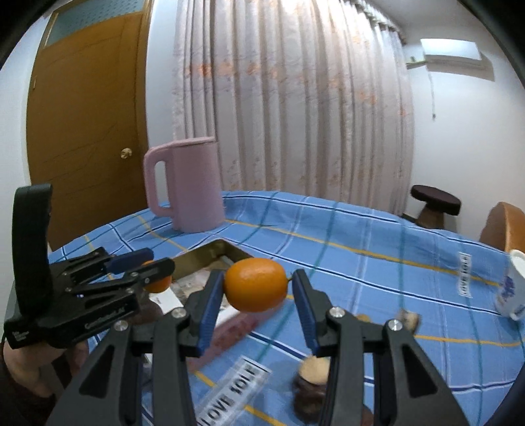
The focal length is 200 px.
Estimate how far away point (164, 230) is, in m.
0.47
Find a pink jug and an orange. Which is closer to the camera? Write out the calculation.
Pink jug: pixel (196, 209), depth ~ 44.4 cm
Orange: pixel (256, 284), depth ~ 10.8 cm
Comparison: 10.8 < 44.4
Closer: orange
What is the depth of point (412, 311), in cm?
20.0
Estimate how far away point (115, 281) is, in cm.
12.3
